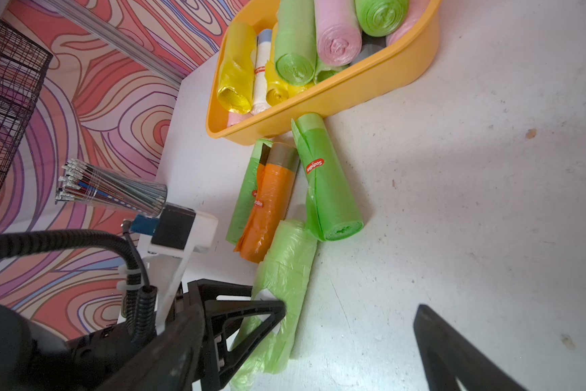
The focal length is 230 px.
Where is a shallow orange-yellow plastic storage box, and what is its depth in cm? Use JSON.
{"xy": [394, 67], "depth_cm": 21.7}
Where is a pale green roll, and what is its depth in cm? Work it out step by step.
Location: (380, 2)
Edges: (356, 11), (407, 11)
Span in pixels = 407 - 356 = 51 px
Actual span ~ 4.8 cm
Distance = focal length * actual span / span in pixels = 230 * 4.8 / 51 = 21.6 cm
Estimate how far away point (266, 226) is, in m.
0.29
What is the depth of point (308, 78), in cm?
28.0
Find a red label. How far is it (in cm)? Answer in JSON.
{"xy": [317, 162], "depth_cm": 25.6}
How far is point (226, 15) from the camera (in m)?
0.58
